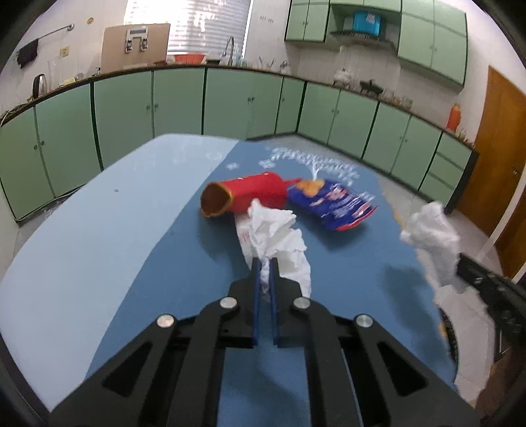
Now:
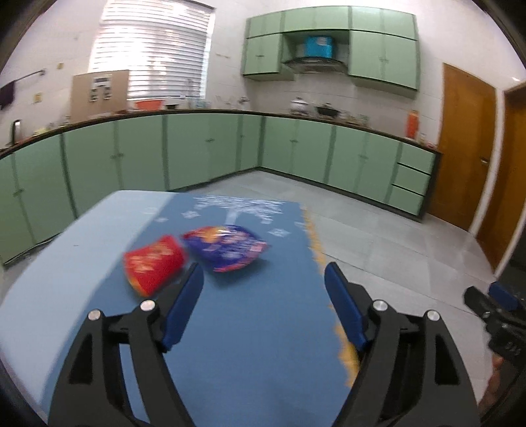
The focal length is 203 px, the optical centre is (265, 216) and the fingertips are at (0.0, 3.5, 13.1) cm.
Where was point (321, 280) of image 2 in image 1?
[413, 252]
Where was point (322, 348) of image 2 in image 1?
[428, 319]
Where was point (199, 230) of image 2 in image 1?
[295, 180]
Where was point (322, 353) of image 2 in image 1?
[426, 322]
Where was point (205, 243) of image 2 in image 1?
[309, 196]
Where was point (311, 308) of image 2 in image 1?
[414, 279]
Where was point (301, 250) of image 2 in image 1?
[390, 220]
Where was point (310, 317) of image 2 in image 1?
[415, 288]
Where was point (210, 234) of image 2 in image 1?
[312, 187]
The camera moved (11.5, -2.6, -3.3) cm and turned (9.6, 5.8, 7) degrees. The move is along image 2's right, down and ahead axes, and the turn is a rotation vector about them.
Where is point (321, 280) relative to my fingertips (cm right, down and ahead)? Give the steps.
Same point in image 1: (413, 252)
Lens distortion: too large to triangulate
Depth by eye ≈ 27.8 cm
Right of the camera ≈ 8.3 cm
Down from the camera ≈ 9.3 cm
From the fingertips = (right, down, depth) − fingertips = (8.3, 9.3, 27.8) − (0.0, 3.5, 13.1) = (8.3, 5.8, 14.7) cm
Between the fingers? no
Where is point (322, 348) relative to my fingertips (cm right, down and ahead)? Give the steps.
Same point in image 1: (428, 319)
Lens distortion: too large to triangulate
Depth by eye ≈ 17.5 cm
Right of the camera ≈ 6.0 cm
Down from the camera ≈ 14.0 cm
From the fingertips = (right, down, depth) − fingertips = (6.0, 14.0, 17.5) − (0.0, 3.5, 13.1) = (6.0, 10.5, 4.4) cm
Between the fingers? no
